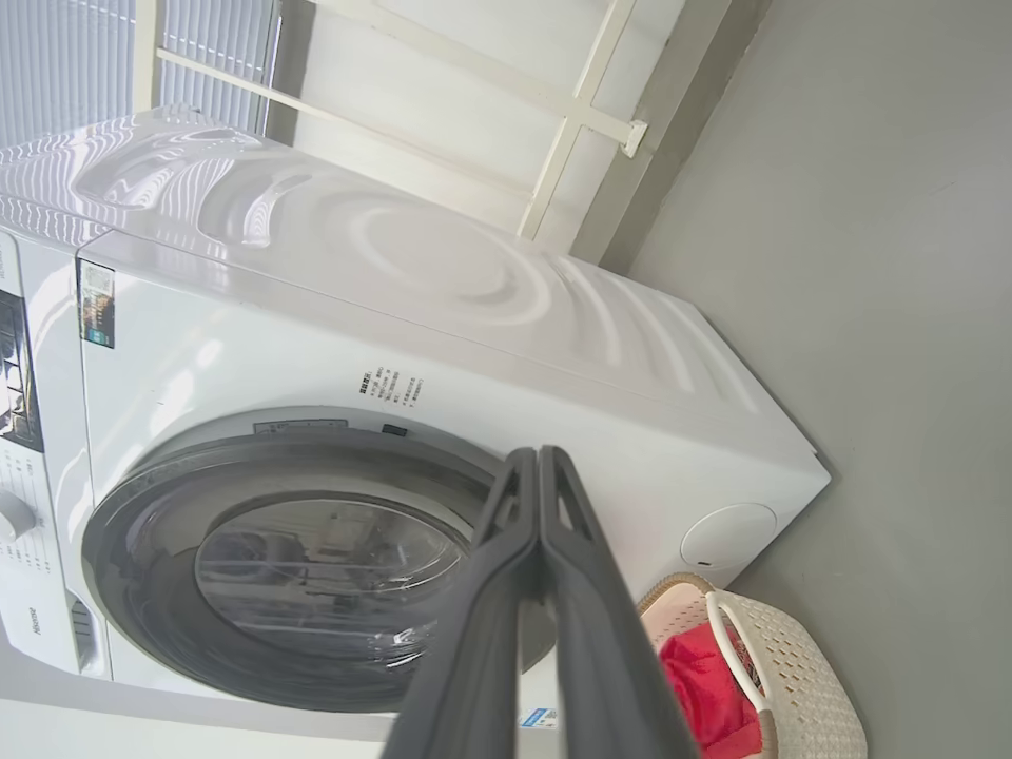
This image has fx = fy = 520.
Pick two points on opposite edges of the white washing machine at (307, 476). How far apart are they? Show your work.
Physical size ≈ 67.0 cm
Endpoints: (223, 696), (415, 199)
Size in pixels = sqrt((415 - 223)^2 + (696 - 199)^2) = 533 px
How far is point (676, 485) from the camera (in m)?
0.503
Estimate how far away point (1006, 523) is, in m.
0.413
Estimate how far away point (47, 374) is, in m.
0.412
